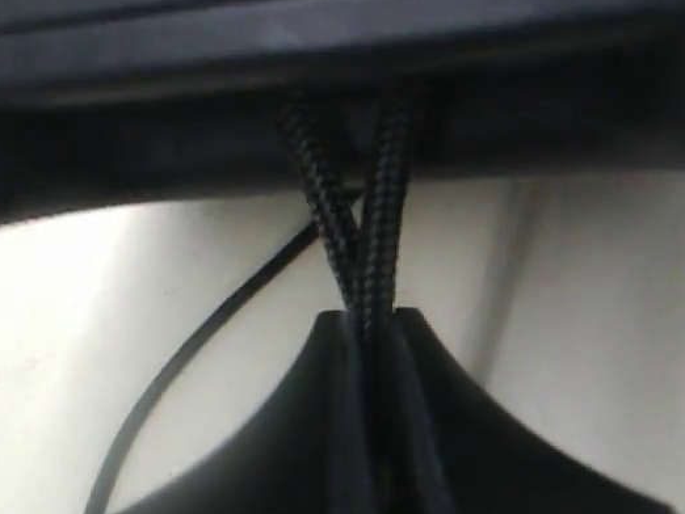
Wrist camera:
Quick one: the point at 462,435 nearer the lens than the point at 454,344? Write 1 for yes and 0 for no. Answer: 1
How far away from the viewer does the point at 515,266 sit? Tell me briefly. Answer: Roughly 26.2 centimetres from the viewpoint.
How far is the point at 261,277 from where the picture was taken? Tell me briefly. Answer: Looks like 29.0 centimetres.
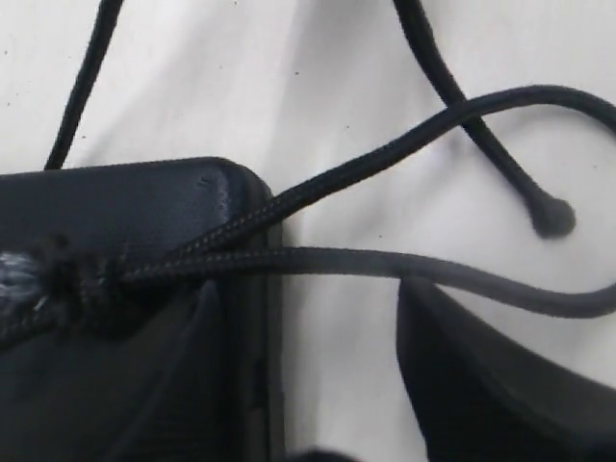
Quick one: the point at 365,240 nearer the lens than the case @ 125,202? Write 1 for yes and 0 for no. Answer: 0
How far away from the viewer does the point at 232,199 sit? Tell me briefly. Answer: Roughly 13.8 centimetres from the viewpoint.
How far is the point at 211,97 from where the picture was taken? Tell me briefly. Answer: Looks like 21.0 centimetres.
